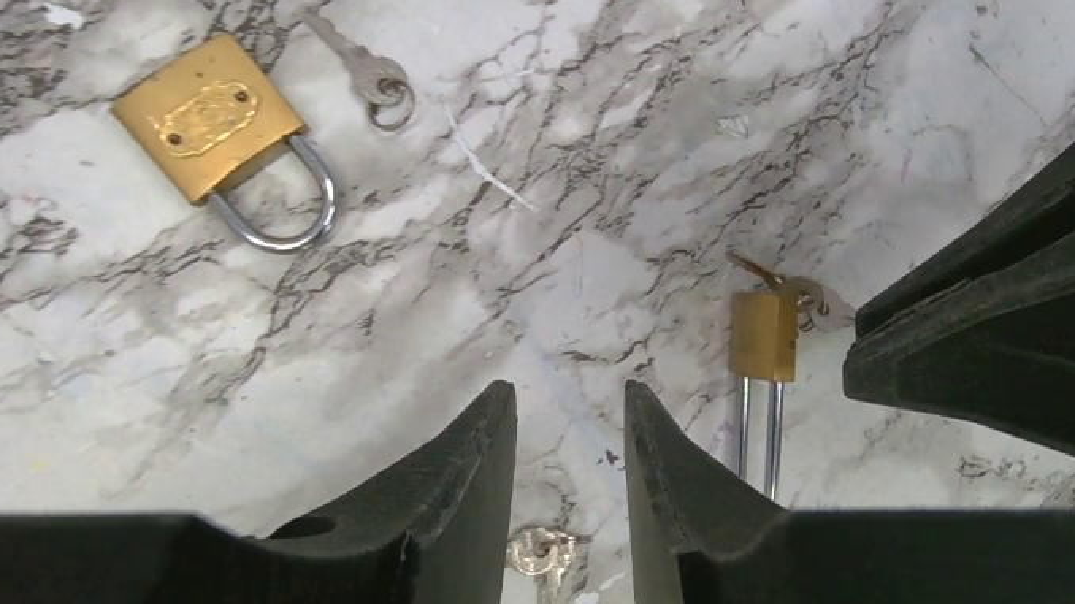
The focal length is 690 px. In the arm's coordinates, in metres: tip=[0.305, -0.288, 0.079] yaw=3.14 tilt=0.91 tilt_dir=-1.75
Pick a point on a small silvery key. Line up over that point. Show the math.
Small silvery key: pixel (543, 547)
Spot straight below the gripper: (531, 375)
Offset right in the image ~ 0.004 m
Offset up in the image ~ -0.054 m
Image right, in the arm's axes = (cos(yaw), sin(yaw)) = (cos(3.14), sin(3.14)) = (-1.000, 0.002)
Image up, in the arm's axes = (-sin(yaw), cos(yaw)) = (-0.002, -1.000)
Move = offset right * image right + offset up * image up = 0.004 * (-1.000, 0.002) + (-0.054) * (-0.002, -1.000) = (-0.004, 0.054) m
Goal = tip + move = (0.305, -0.288) + (-0.004, 0.054) = (0.301, -0.234) m
Length of the move = sqrt((-0.004)**2 + 0.054**2) = 0.054 m
Lined up to begin with (within 0.02 m)? 0.054 >= 0.02, so no
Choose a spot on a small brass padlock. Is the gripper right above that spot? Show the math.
Small brass padlock: pixel (206, 114)
Spot straight below the gripper: (531, 375)
Offset right in the image ~ -0.087 m
Offset up in the image ~ 0.071 m
Image right, in the arm's axes = (cos(yaw), sin(yaw)) = (cos(3.14), sin(3.14)) = (-1.000, 0.002)
Image up, in the arm's axes = (-sin(yaw), cos(yaw)) = (-0.002, -1.000)
Move = offset right * image right + offset up * image up = -0.087 * (-1.000, 0.002) + 0.071 * (-0.002, -1.000) = (0.087, -0.071) m
Goal = tip + move = (0.305, -0.288) + (0.087, -0.071) = (0.392, -0.359) m
Length of the move = sqrt(0.087**2 + (-0.071)**2) = 0.112 m
Lined up (within 0.02 m)? 0.112 >= 0.02, so no
